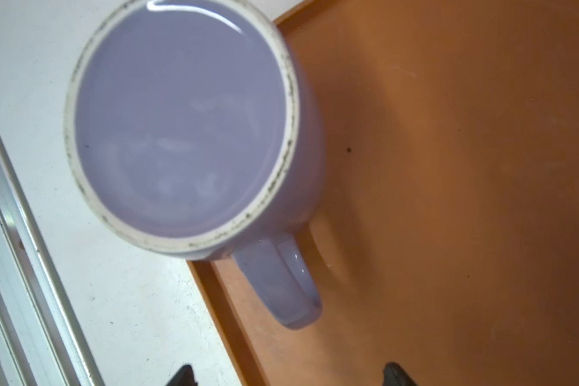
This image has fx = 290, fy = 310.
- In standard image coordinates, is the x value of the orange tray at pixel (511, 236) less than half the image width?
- No
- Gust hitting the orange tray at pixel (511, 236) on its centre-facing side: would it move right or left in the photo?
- Right
